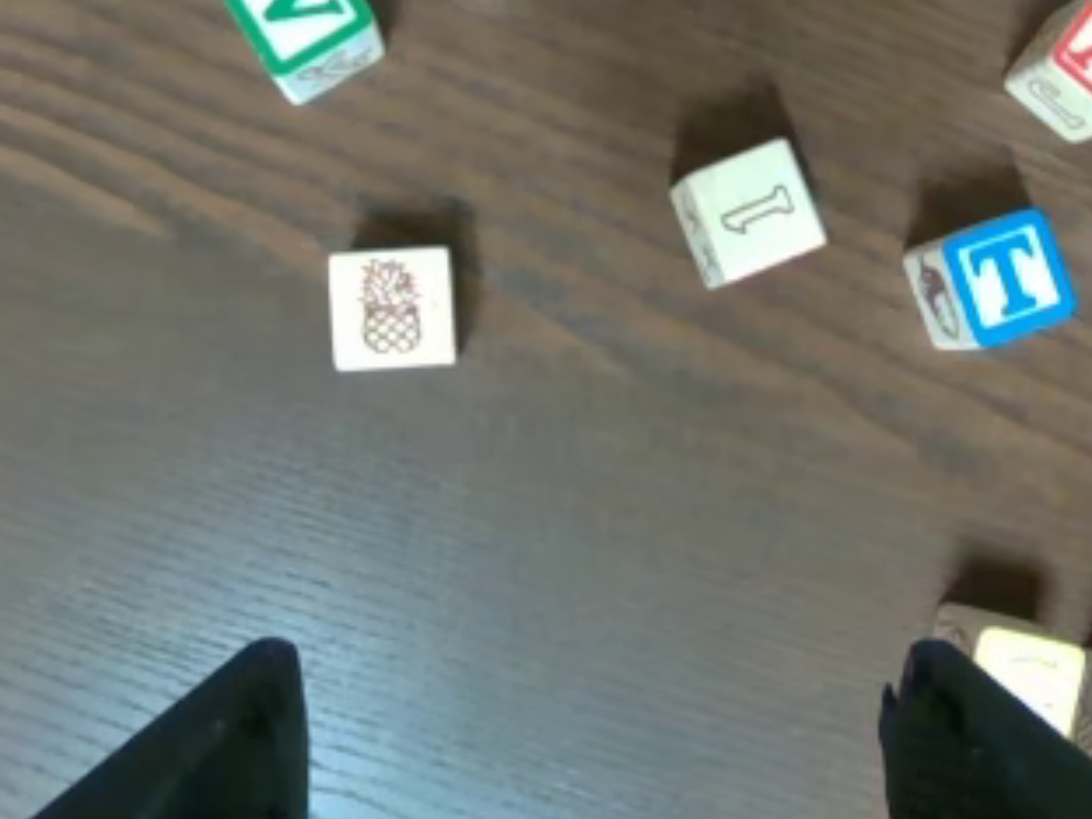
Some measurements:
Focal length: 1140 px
To slide the plain-topped cube at column 740, row 201 toward the centre of the photo, which side of it should I push, right or left? -> right
To centre the plain-topped cube at column 740, row 201 in the shot, which way should the camera pan, right or left? -> right
